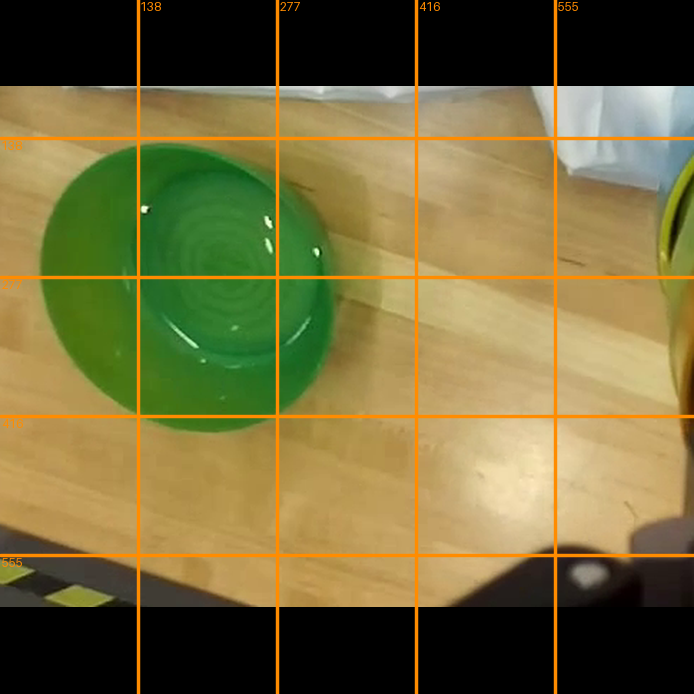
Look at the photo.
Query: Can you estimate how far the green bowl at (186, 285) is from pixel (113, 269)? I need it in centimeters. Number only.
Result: 3.0
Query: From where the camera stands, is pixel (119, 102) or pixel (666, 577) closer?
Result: pixel (666, 577)
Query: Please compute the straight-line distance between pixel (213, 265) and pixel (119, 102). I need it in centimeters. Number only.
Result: 7.6
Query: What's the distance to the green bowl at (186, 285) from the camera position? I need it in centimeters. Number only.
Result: 49.0
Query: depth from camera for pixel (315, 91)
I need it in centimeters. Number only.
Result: 44.0
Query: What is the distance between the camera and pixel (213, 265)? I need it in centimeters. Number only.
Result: 48.4
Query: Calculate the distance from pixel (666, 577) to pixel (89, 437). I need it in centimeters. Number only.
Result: 44.3
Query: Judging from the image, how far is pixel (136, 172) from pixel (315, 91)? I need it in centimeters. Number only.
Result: 7.9
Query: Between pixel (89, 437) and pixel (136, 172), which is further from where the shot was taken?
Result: pixel (89, 437)
